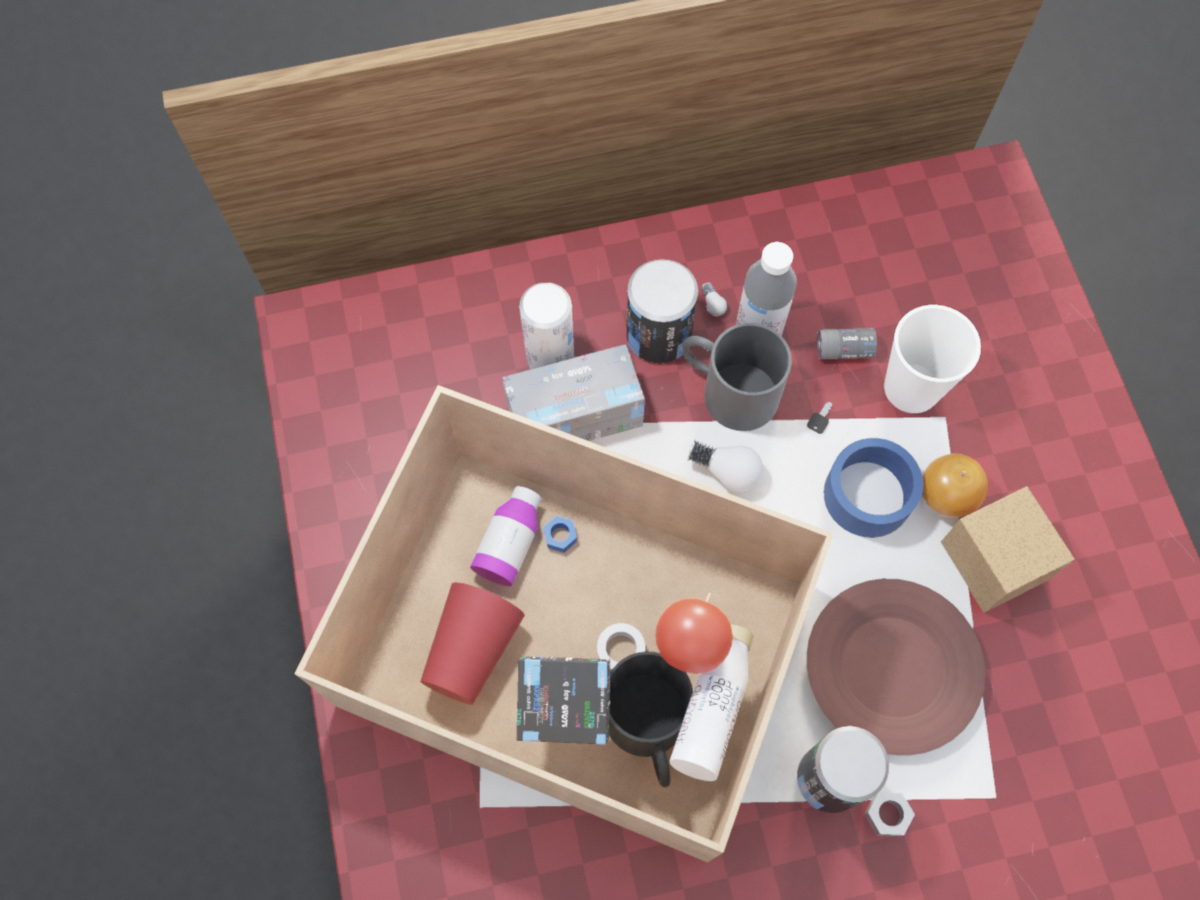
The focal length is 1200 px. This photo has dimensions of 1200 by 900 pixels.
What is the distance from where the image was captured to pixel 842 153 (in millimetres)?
1550

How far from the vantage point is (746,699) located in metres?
1.21

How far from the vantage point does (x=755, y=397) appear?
4.066 ft

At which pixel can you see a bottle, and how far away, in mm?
[769,289], 1239 mm

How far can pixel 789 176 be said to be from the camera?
5.155 ft

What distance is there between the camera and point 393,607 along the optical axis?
1251 mm

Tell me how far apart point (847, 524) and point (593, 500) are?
0.27 meters

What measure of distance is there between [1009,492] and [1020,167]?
419 mm

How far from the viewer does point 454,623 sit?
1.17 m

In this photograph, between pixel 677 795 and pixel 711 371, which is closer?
pixel 677 795

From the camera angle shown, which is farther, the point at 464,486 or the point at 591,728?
the point at 464,486

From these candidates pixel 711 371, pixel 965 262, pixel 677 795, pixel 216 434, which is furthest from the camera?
pixel 216 434

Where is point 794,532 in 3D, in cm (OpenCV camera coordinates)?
(18.2, 7.7, 112.7)

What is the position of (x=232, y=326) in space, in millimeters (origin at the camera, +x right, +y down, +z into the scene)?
(-690, -232, 2261)

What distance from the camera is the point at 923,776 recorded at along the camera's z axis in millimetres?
1189

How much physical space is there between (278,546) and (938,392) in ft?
4.15

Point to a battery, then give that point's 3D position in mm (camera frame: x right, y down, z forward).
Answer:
(846, 343), at (272, -118, 1328)

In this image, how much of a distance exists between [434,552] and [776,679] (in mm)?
404

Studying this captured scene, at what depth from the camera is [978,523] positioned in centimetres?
120.2
